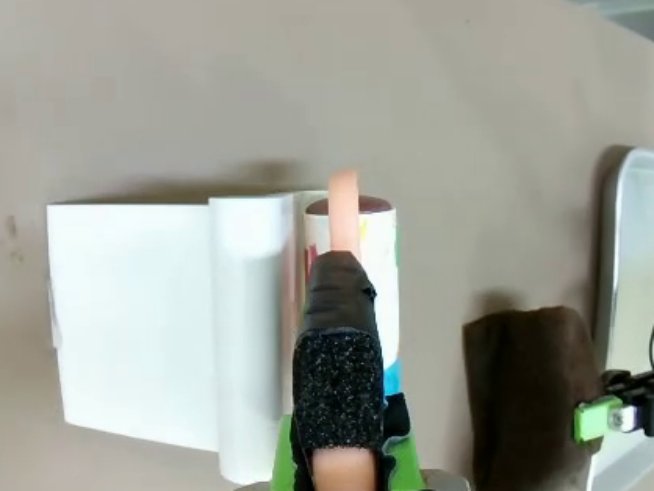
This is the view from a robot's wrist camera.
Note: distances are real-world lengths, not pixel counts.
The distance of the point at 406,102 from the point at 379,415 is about 10 in.
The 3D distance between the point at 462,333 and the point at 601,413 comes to 4 in.
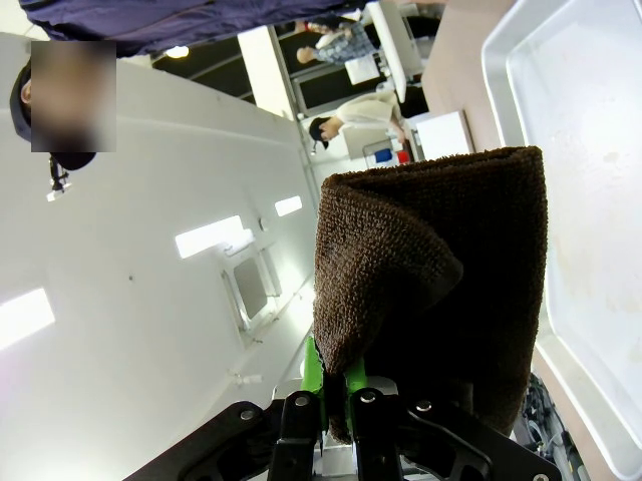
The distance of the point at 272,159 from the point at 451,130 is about 176 in.
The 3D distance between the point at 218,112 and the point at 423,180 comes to 162 in.
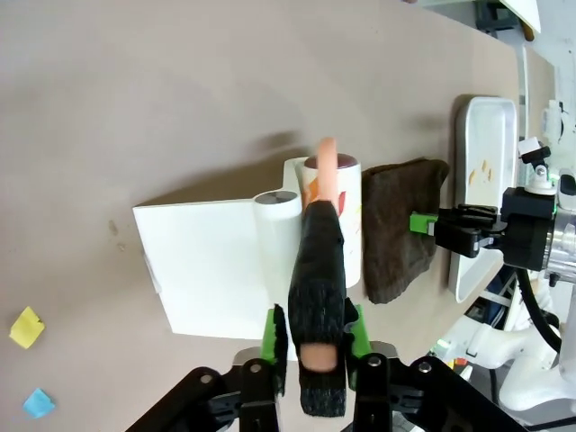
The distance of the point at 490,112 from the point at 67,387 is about 29 in.
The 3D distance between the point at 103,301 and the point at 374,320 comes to 13 in.
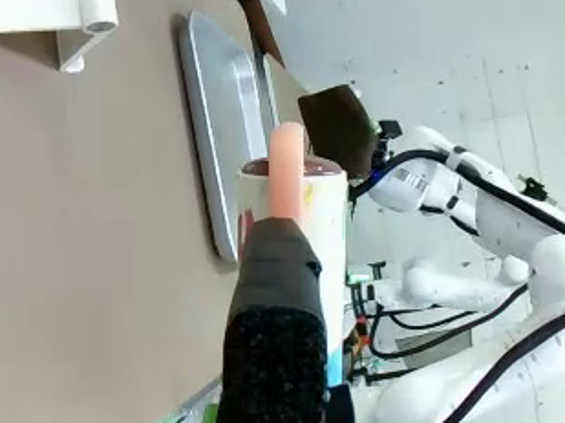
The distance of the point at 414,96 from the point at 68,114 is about 141 in.
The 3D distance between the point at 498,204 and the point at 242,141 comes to 19 in.
